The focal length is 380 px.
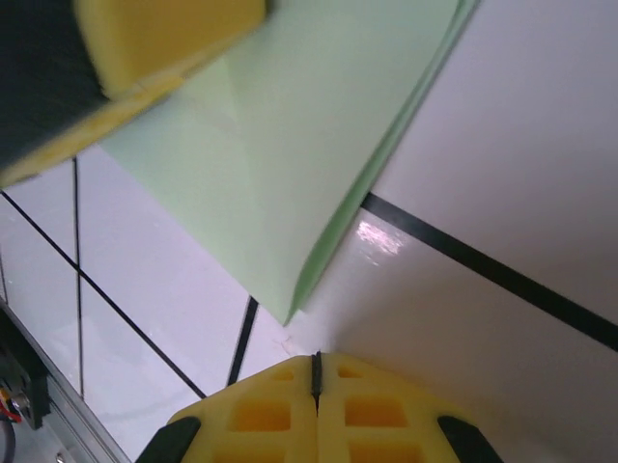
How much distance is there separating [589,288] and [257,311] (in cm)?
7.9

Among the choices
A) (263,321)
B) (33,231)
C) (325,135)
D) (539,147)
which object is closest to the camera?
(539,147)

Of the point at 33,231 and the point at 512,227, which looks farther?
the point at 33,231

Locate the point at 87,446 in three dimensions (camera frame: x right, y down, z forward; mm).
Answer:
(-144, 137, 246)

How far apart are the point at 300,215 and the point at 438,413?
5.1cm

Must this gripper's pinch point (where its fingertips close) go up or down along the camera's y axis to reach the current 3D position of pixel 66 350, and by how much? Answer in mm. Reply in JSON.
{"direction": "down", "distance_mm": 33}

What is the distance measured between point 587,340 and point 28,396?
326mm

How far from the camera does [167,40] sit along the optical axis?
0.201ft

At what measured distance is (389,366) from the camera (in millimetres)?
89

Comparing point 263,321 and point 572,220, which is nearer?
point 572,220

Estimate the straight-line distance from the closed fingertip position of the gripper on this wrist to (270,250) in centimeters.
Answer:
3.4

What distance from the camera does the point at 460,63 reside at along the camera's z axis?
2.50 inches

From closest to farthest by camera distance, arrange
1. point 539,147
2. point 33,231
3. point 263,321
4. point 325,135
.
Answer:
point 539,147 < point 325,135 < point 263,321 < point 33,231

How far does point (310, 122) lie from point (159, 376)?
0.423 feet

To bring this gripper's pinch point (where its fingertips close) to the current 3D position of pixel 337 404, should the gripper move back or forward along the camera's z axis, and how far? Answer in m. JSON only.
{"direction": "back", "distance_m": 0.025}

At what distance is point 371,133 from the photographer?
0.249 feet

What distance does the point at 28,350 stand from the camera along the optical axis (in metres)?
0.26

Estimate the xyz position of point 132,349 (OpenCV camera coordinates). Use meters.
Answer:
(-0.078, 0.050, 0.167)

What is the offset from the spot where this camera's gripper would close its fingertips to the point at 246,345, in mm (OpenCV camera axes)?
(-21, 0, 25)

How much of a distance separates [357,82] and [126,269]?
0.394 ft

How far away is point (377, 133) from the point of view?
0.247 ft

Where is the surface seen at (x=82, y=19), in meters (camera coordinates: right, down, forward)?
(-0.032, -0.031, 0.054)

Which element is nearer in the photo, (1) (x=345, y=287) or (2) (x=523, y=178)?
(2) (x=523, y=178)

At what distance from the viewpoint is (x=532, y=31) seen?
5.7cm

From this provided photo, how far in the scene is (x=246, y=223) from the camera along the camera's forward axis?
0.339ft

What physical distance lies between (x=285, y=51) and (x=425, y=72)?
0.03m

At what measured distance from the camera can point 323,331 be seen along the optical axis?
0.10 meters
